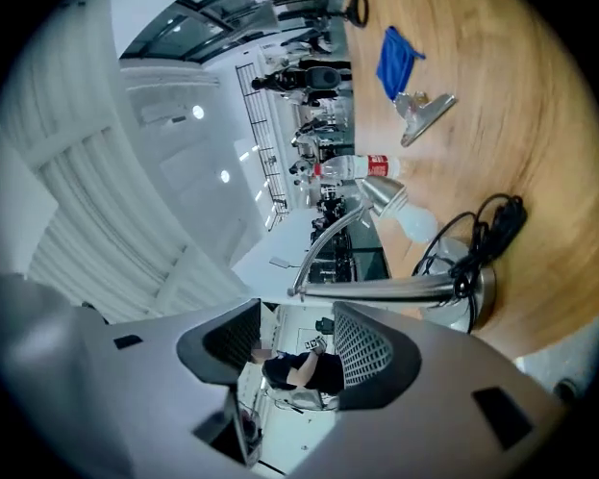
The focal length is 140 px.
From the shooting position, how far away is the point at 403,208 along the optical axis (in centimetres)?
18.3

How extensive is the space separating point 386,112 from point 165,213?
2.143 meters

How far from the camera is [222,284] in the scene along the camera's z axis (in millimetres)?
2681

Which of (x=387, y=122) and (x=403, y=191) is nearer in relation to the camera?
(x=403, y=191)

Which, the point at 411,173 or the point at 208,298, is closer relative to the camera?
the point at 411,173

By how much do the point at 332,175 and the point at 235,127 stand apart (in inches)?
248.74

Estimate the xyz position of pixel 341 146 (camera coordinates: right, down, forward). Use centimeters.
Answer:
(91.7, -201.1, 274.9)

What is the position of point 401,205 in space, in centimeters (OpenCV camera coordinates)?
(14.8, -4.9, 18.2)

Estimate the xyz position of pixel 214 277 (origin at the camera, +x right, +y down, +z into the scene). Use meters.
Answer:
(-1.585, 0.719, 2.469)

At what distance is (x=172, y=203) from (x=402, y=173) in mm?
2094

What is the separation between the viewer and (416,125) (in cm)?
18.7

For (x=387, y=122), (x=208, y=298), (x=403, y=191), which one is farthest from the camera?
(x=208, y=298)

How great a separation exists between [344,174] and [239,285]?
3131 millimetres

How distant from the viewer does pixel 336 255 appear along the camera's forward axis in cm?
159.9

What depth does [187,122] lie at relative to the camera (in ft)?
9.534

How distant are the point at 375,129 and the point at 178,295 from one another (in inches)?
104.40

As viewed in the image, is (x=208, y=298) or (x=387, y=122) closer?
(x=387, y=122)

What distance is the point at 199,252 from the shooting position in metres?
1.943

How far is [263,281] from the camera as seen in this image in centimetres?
318.7

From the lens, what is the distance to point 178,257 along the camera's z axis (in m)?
1.728

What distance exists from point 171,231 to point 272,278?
86.89 inches

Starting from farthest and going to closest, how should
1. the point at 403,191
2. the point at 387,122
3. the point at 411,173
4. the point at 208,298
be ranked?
1. the point at 208,298
2. the point at 387,122
3. the point at 411,173
4. the point at 403,191

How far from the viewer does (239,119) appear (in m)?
4.191
